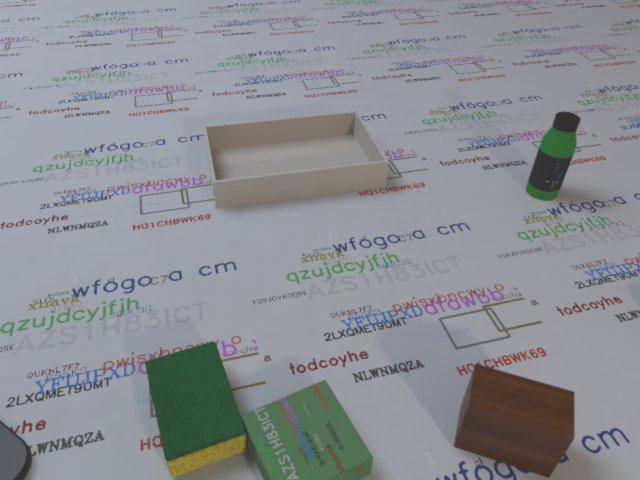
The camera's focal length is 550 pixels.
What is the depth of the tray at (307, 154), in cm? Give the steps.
Real size ≈ 24.2 cm
Edge pixels: (209, 167), (378, 145)
Size in the image = √((378 - 209)² + (167 - 145)²) = 170 px
Distance from the camera = focal length · real size / size in the image = 550 · 24.2 / 170 = 78.3 cm
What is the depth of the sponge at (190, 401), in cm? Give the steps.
Real size ≈ 10.1 cm
Edge pixels: (174, 353), (211, 462)
Size in the image = √((211 - 174)² + (462 - 353)²) = 115 px
Distance from the camera = focal length · real size / size in the image = 550 · 10.1 / 115 = 48.3 cm
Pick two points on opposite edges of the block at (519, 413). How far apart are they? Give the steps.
Real size ≈ 7.4 cm
Edge pixels: (504, 462), (531, 379)
Size in the image = √((531 - 504)² + (462 - 379)²) = 87 px
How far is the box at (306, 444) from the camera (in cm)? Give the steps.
Real size ≈ 8.2 cm
Edge pixels: (258, 465), (352, 425)
Size in the image = √((352 - 258)² + (465 - 425)²) = 102 px
Distance from the camera = focal length · real size / size in the image = 550 · 8.2 / 102 = 44.2 cm
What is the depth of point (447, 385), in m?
0.514
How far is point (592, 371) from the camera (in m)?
0.530
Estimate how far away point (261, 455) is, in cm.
42.8
